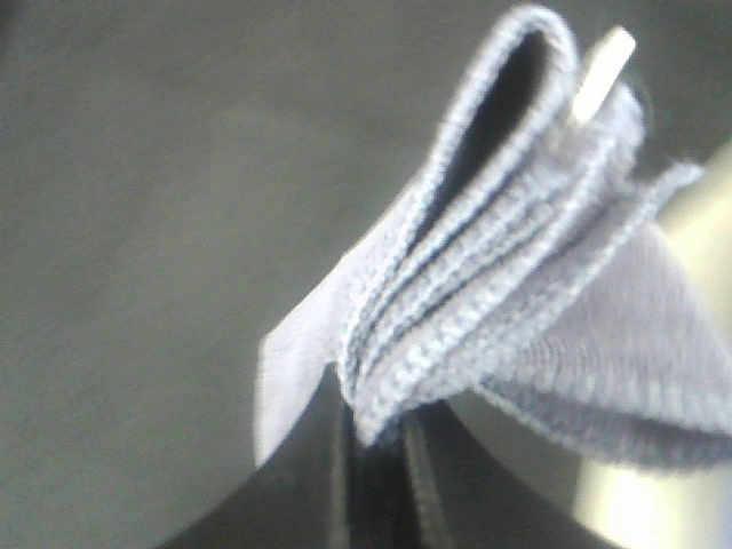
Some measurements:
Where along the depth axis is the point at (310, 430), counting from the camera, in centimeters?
8.8 centimeters
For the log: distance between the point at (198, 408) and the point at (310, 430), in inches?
13.1 inches
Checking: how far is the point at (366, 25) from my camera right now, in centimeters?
45.4 centimeters
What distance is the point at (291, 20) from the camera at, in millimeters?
460 millimeters
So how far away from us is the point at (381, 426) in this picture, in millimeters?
96 millimeters
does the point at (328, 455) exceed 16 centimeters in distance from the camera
no
